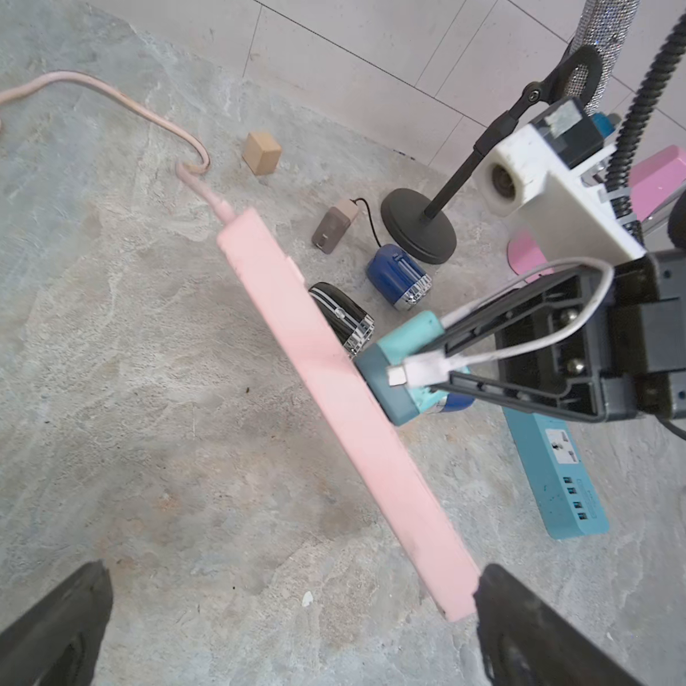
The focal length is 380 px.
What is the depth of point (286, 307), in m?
0.202
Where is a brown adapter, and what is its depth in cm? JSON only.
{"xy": [331, 222], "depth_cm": 39.2}
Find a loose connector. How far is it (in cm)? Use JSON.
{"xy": [418, 373], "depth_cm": 18.3}
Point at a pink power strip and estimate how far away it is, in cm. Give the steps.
Location: (323, 379)
Edge pixels: (327, 422), (372, 395)
Apparent span = √((372 − 327)² + (422 − 395)²) = 52 px
Actual span ≈ 2.6 cm
Distance = focal length × actual span / apparent span = 380 × 2.6 / 52 = 19.0 cm
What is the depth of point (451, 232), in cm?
51.1
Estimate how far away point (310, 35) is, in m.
0.500
